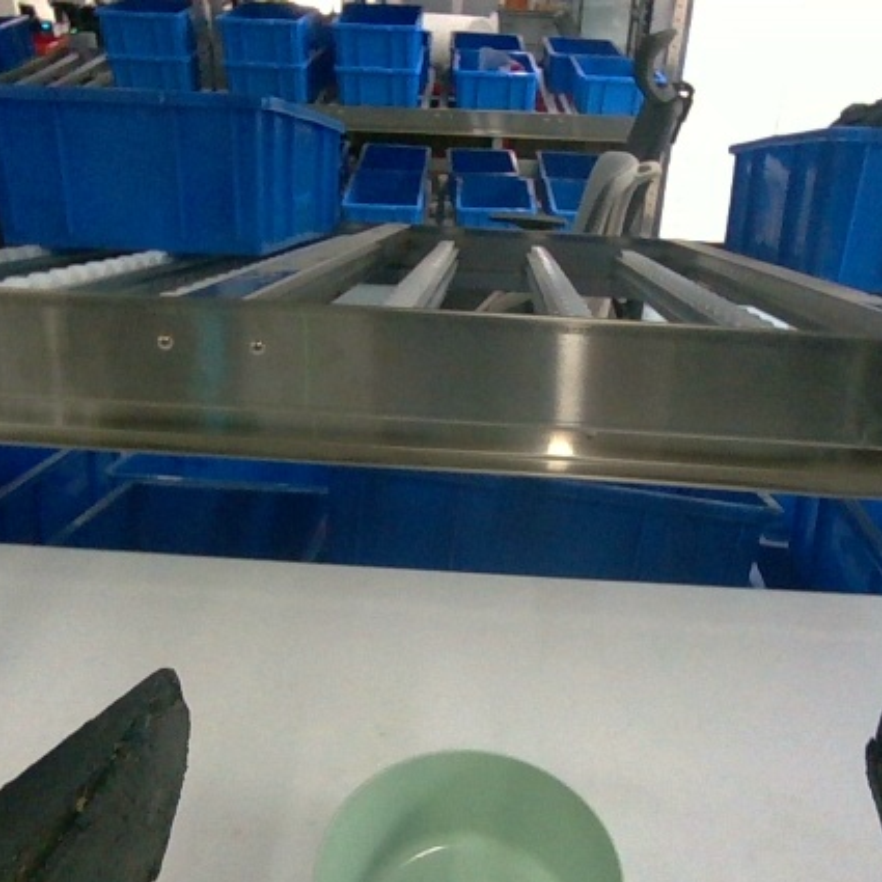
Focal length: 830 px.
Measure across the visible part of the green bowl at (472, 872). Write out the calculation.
Real span ≈ 12.2 cm
Edges: (314, 872), (621, 872)
Span in the image = 621 − 314 = 307 px
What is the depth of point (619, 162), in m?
1.524
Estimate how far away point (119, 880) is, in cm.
8.3
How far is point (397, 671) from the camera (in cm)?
49.4
